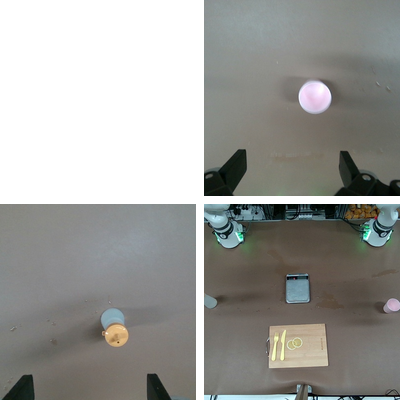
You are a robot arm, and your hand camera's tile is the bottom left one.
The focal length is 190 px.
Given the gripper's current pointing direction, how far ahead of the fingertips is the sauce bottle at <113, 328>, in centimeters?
27.0 cm from the fingertips.
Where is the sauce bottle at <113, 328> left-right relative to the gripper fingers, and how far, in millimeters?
About 36 mm right, I think.
